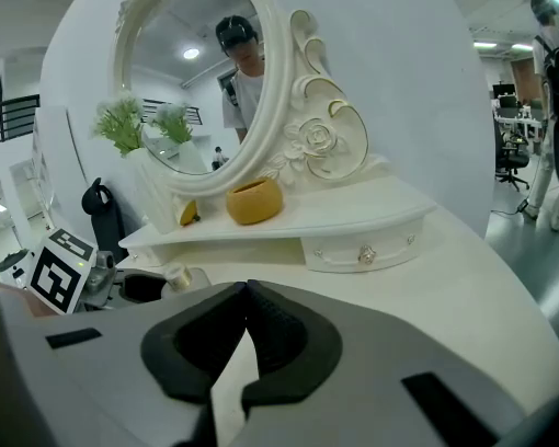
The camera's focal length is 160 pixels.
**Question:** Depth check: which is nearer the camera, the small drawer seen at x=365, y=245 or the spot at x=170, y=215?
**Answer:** the small drawer seen at x=365, y=245

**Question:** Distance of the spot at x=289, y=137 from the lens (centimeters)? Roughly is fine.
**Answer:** around 27cm

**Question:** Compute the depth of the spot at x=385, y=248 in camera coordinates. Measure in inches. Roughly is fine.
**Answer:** around 8in

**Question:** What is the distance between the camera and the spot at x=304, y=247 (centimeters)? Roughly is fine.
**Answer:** around 25cm

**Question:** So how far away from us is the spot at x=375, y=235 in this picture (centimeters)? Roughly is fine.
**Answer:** around 20cm

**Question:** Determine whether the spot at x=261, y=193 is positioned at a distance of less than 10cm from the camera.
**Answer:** no

